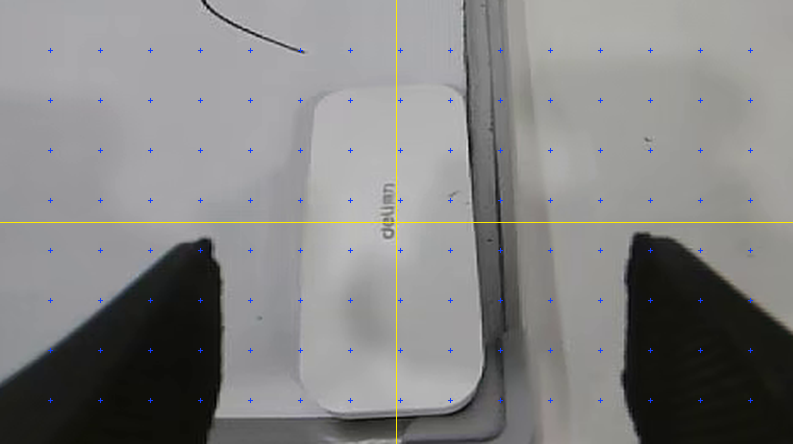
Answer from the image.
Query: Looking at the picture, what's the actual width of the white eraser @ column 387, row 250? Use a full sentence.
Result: The real width of the white eraser @ column 387, row 250 is roughly 2.3 in.
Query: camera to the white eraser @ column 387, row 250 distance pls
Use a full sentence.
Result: The range from the camera to the white eraser @ column 387, row 250 is 11.0 in.
